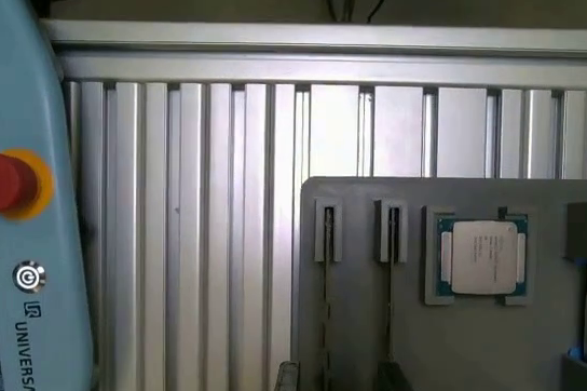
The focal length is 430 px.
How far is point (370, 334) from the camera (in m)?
0.258
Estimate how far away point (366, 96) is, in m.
0.266
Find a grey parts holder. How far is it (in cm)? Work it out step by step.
Pixel: (479, 353)
Edges: (295, 321), (581, 321)
Apparent size = 581 - 295 = 286 px
Physical size ~ 17.5 cm
Distance = focal length * physical size / apparent size = 430 * 17.5 / 286 = 26.3 cm
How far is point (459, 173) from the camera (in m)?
0.263
